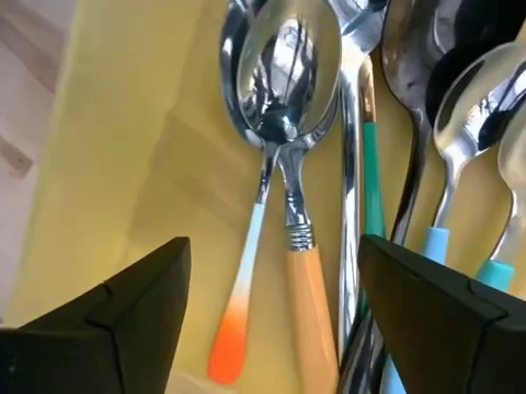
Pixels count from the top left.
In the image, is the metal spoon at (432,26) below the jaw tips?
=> No.
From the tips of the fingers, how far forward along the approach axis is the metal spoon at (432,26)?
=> 3.4 cm from the fingertips.
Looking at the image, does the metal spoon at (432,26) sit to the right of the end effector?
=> yes
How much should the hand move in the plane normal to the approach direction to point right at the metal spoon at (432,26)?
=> Shift 5.0 cm to the right and 6.7 cm up.
